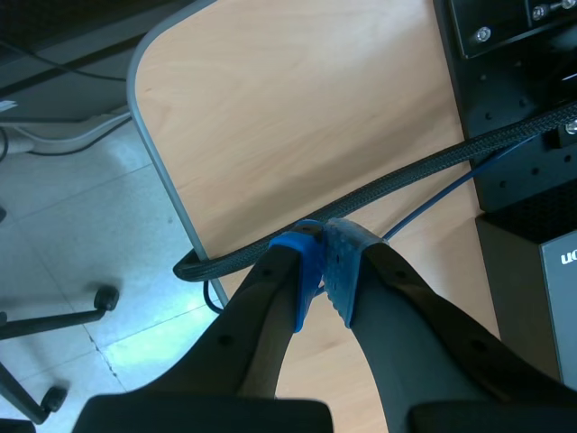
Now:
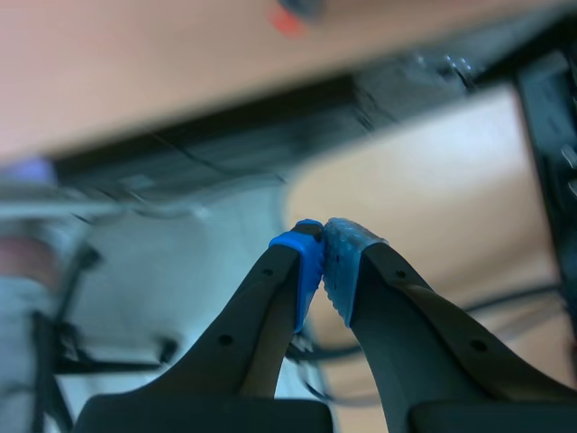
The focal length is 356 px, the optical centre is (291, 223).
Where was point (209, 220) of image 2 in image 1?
[120, 151]
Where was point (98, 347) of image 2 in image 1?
[27, 306]
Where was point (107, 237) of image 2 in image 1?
[2, 187]
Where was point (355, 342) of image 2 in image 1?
[252, 250]
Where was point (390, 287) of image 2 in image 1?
on the gripper
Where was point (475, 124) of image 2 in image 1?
out of view
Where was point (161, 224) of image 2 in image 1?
[65, 162]
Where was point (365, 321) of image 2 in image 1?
on the gripper
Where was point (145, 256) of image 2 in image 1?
[55, 202]
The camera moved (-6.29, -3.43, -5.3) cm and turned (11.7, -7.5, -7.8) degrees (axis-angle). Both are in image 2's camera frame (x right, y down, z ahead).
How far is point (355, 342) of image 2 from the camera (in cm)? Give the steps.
Match in image 1: (252, 250)
Lens distortion: small
Without the rotation = (252, 250) rotated by (-11.7, 7.5, 7.8) degrees = (290, 322)
Parallax in x = 290 - 355 = -65 px
Pixels from centre = 290 - 291 = -1 px
Depth = (focal length * move right - pixels from centre * move ahead) / parallax = (356 * (-6.29) - (-1) * (-5.3)) / (-65) = (-2239.24 - 5.3) / (-65) = -2244.54 / (-65) = 34.5 cm
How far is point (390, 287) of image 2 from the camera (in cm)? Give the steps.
Match in image 1: it moves with the camera, so can't triangulate
Estimated depth ≈ 8.7 cm
